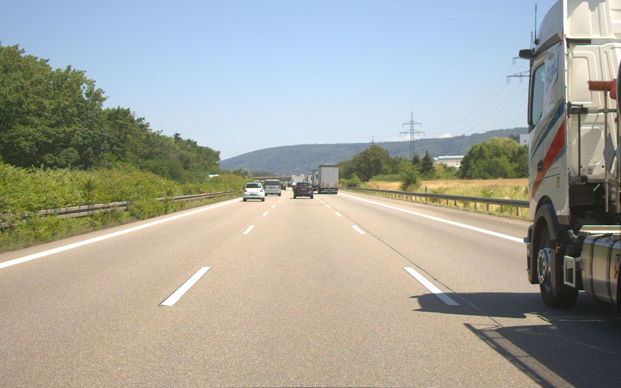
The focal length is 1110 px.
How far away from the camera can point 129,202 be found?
41221 millimetres

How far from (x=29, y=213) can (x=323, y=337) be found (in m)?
16.3

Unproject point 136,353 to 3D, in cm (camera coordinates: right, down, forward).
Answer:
(-154, 145, 989)

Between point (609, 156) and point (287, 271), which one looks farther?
point (287, 271)

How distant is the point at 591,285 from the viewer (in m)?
11.5

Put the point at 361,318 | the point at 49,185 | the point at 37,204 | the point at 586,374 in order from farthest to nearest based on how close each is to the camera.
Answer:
the point at 49,185
the point at 37,204
the point at 361,318
the point at 586,374

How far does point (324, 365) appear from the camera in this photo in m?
9.20

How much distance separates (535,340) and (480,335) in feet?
1.85

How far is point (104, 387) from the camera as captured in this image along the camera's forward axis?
8232 mm

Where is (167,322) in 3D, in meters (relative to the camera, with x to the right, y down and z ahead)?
(-1.51, 1.42, 11.90)

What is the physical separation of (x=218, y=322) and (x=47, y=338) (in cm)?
195

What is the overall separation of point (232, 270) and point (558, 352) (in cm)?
965

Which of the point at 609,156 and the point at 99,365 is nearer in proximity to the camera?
the point at 99,365

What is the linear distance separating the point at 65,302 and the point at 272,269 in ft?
19.4

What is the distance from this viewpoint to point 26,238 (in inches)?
994

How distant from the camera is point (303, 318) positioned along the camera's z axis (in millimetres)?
12445

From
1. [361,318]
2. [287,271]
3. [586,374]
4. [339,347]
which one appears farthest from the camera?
[287,271]

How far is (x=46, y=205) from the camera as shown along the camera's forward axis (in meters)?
27.4

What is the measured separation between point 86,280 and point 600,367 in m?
9.78

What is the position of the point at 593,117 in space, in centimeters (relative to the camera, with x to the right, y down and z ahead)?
(294, -74, 1143)

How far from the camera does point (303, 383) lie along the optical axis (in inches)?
333

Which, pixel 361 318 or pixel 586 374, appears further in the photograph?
pixel 361 318

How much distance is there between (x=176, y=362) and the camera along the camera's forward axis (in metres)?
9.44
